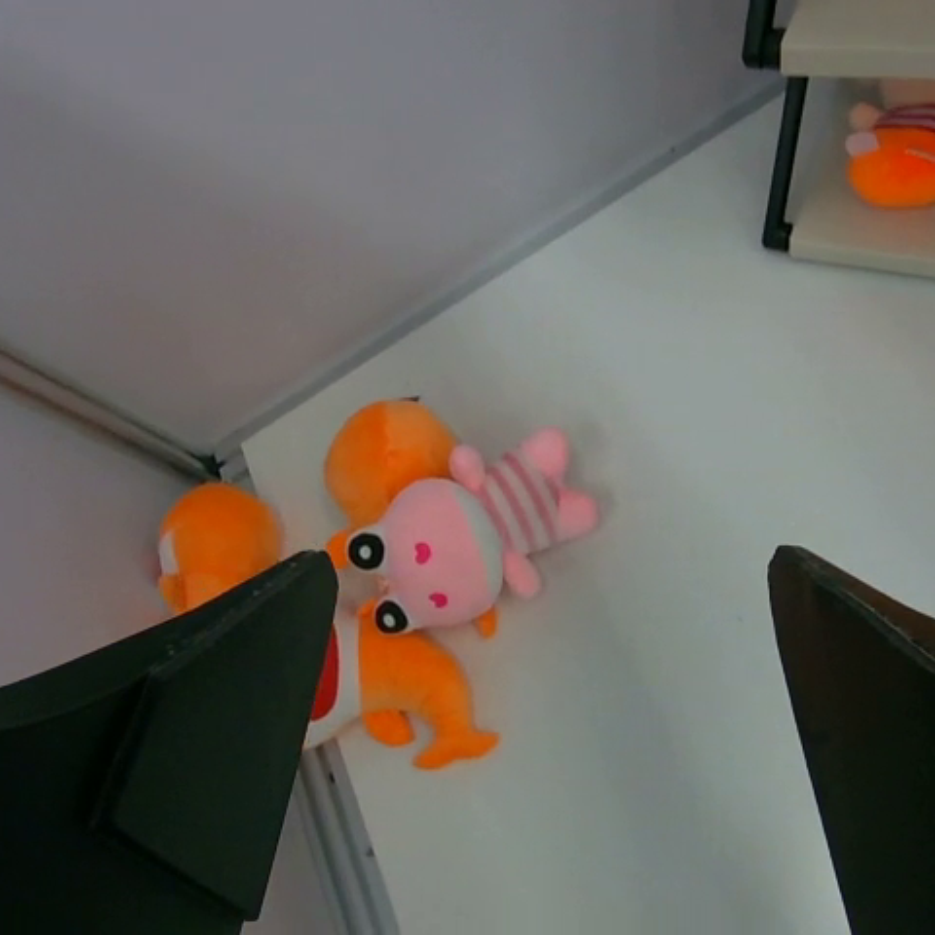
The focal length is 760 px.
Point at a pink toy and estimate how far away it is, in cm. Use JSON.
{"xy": [452, 540], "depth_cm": 56.9}
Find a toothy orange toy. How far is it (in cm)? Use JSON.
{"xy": [219, 540], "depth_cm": 67.5}
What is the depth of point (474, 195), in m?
0.736
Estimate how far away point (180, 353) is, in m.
0.729
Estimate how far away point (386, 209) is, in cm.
70.5
